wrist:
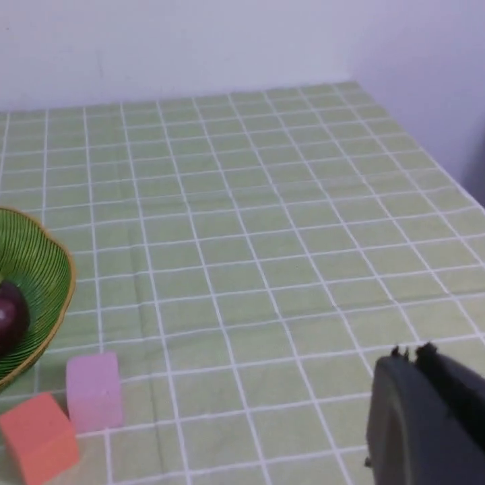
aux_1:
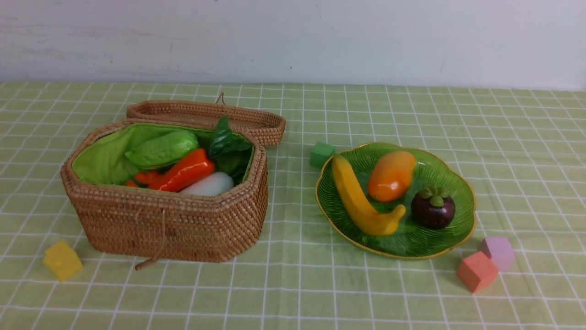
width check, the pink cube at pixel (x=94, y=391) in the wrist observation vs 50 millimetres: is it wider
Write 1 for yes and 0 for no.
0

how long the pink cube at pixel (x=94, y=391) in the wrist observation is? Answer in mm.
50 millimetres

